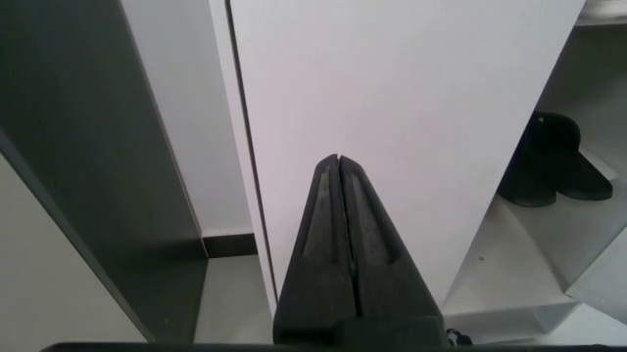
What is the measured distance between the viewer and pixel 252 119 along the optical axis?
24.4 centimetres

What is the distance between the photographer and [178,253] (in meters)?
0.566

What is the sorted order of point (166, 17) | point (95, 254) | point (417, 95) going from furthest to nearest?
1. point (166, 17)
2. point (95, 254)
3. point (417, 95)

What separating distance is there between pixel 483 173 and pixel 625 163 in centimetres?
25.8

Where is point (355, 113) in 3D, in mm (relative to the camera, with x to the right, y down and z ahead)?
(32, -52, 247)

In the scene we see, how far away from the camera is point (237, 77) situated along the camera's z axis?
223mm

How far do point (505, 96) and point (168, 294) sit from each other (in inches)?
20.81

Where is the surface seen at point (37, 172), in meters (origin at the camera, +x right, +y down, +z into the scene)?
(-0.236, -0.007, 0.269)

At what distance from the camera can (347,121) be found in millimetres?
251

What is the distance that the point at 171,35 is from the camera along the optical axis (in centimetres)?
45.5

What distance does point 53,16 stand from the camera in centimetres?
30.0

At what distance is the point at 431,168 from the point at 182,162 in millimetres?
462

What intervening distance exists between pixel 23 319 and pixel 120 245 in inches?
6.00

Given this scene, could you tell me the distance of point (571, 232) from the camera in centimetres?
48.9

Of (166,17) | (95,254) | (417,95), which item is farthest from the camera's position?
(166,17)

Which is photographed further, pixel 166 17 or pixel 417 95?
pixel 166 17

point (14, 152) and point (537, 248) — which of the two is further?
point (537, 248)

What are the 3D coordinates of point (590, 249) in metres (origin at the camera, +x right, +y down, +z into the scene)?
(0.401, 0.100, 0.457)

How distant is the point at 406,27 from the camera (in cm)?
20.8

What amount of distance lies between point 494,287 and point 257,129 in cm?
48.7

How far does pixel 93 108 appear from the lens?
35.1cm

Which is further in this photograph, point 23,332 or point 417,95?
point 23,332

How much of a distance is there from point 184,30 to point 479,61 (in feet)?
1.312
